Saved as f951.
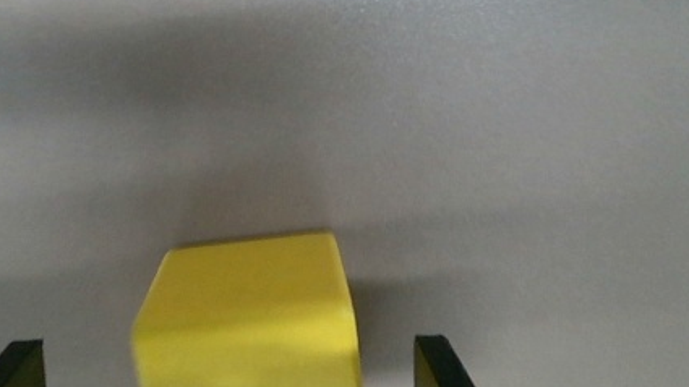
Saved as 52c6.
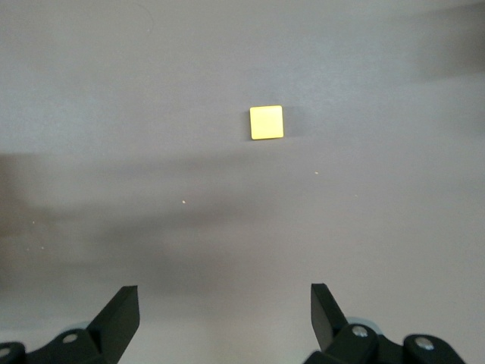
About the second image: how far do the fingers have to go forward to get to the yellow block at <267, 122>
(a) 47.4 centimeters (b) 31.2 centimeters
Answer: (b)
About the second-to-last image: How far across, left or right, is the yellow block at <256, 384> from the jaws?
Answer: 0.7 centimeters to the right.
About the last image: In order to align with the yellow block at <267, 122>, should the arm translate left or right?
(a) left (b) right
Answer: (b)
